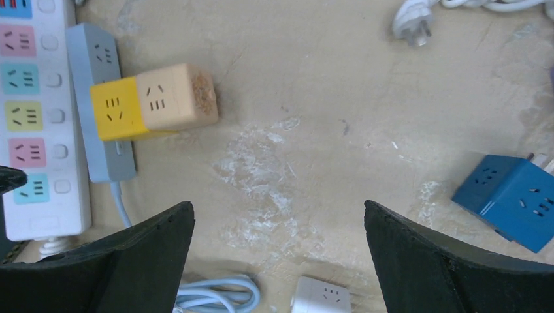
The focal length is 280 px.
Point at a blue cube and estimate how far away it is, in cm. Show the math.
Position in the image: (512, 199)
Edge pixels: (494, 228), (538, 167)
Size in pixels = sqrt((538 - 494)**2 + (228 - 167)**2) = 75 px
Physical size ~ 6.0 cm
Distance = focal length * physical size / size in pixels = 280 * 6.0 / 75 = 22.4 cm
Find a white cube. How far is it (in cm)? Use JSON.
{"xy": [323, 297], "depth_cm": 28.9}
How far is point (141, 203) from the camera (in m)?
0.36
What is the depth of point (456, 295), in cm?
7.0
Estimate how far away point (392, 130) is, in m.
0.30
